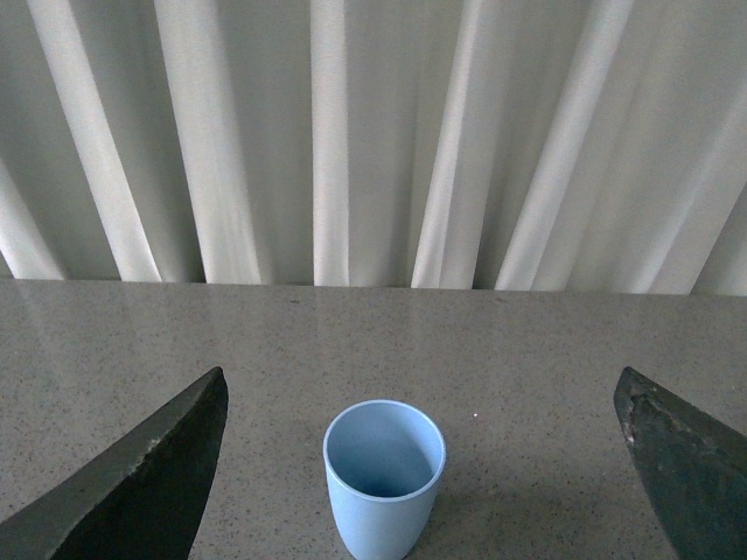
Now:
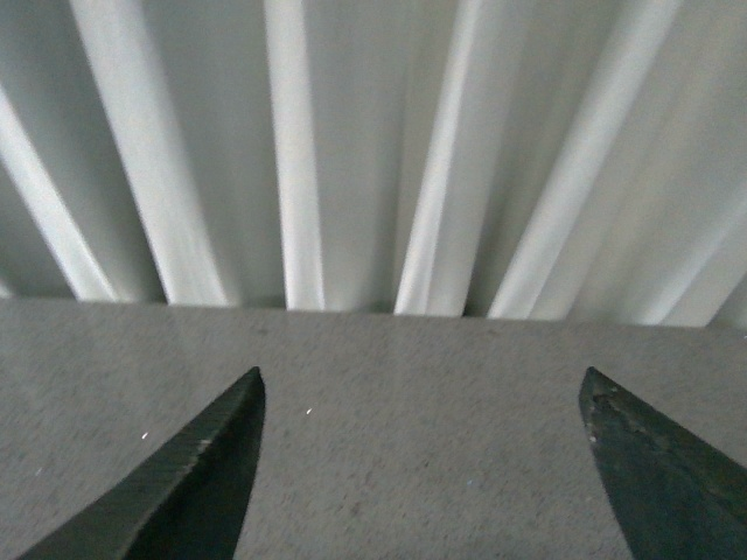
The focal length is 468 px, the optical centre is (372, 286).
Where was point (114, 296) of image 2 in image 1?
[159, 277]
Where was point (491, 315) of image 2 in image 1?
[498, 286]
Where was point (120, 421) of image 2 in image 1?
[174, 369]
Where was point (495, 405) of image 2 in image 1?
[507, 352]
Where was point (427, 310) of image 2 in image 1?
[441, 283]
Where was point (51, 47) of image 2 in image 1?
[132, 50]
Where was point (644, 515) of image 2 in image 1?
on the gripper
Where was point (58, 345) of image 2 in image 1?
[111, 316]
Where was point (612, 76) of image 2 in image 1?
[588, 60]
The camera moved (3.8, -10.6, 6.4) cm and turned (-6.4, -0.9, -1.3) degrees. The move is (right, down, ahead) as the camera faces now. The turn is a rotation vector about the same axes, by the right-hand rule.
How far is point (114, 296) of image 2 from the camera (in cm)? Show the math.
Same point in image 1: (159, 277)
Lens distortion: small
With the camera's turn undone = (159, 277) rotated by (6.4, 0.9, 1.3) degrees = (167, 220)
Parallax in y = 220 − 296 = -76 px
Pixels from centre = 220 − 286 = -66 px
Depth = (focal length × move down − pixels from centre × move ahead) / parallax = (468 × (-10.6) − (-66) × 6.4) / (-76) = (-4960.8 − (-422.4)) / (-76) = -4538.4 / (-76) = 59.7 cm
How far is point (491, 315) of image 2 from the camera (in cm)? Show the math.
Same point in image 1: (498, 286)
Lens distortion: small
With the camera's turn undone = (498, 286) rotated by (6.4, 0.9, 1.3) degrees = (507, 236)
Parallax in y = 236 − 315 = -79 px
Pixels from centre = 236 − 286 = -50 px
Depth = (focal length × move down − pixels from centre × move ahead) / parallax = (468 × (-10.6) − (-50) × 6.4) / (-79) = (-4960.8 − (-320)) / (-79) = -4640.8 / (-79) = 58.7 cm
